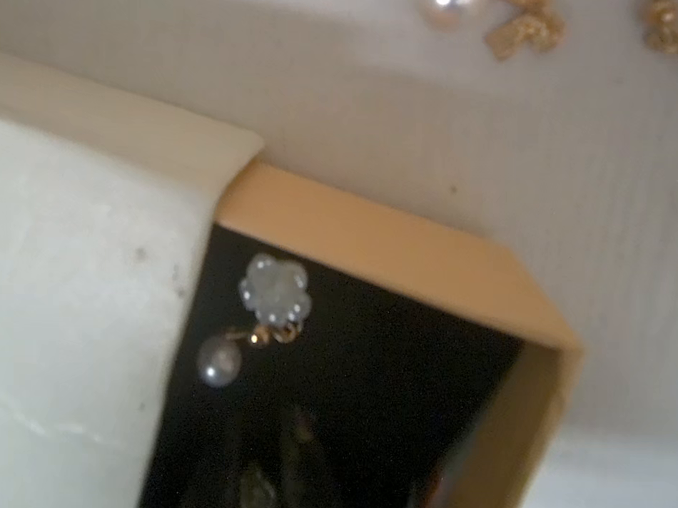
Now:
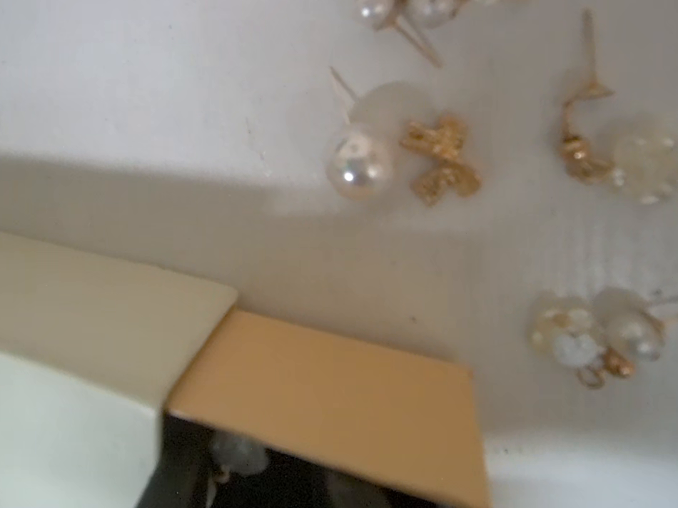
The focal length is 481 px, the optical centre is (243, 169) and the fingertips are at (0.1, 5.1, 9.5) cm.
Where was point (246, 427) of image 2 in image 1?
[302, 248]
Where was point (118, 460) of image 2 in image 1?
[138, 278]
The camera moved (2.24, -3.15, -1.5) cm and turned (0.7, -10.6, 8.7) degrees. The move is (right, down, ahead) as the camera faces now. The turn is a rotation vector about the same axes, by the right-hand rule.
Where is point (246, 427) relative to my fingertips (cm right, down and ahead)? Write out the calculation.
Same point in image 1: (302, 248)
Lens distortion: small
Without the rotation = (302, 248) rotated by (-0.7, 10.6, -8.7) degrees = (408, 240)
Shift in y = 240 - 427 = -187 px
Pixels from centre = 240 - 169 = 71 px
Depth = (focal length * move down - pixels from centre * move ahead) / shift = (481 * (-3.15) - 71 * (-1.5)) / (-187) = (-1515.15 - (-106.5)) / (-187) = -1408.65 / (-187) = 7.5 cm
Right of the camera: about 0.0 cm
Down from the camera: about 3.8 cm
Offset = (right, down, depth) - fingertips = (0.0, 3.8, 7.5) - (0.1, 5.1, 9.5) = (-0.1, -1.3, -2.0) cm
Between the fingers? no
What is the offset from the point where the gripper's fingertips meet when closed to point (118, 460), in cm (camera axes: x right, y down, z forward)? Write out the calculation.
Same point in image 1: (138, 278)
Lens distortion: small
Without the rotation = (138, 278) rotated by (-0.7, 10.6, -8.7) degrees = (246, 290)
Shift in y = 290 - 460 = -170 px
Pixels from centre = 290 - 169 = 121 px
Depth = (focal length * move down - pixels from centre * move ahead) / shift = (481 * (-3.15) - 121 * (-1.5)) / (-170) = (-1515.15 - (-181.5)) / (-170) = -1333.65 / (-170) = 7.8 cm
Right of the camera: about -2.1 cm
Down from the camera: about 4.5 cm
Offset = (right, down, depth) - fingertips = (-2.1, 4.5, 7.8) - (0.1, 5.1, 9.5) = (-2.2, -0.6, -1.7) cm
Between the fingers? maybe
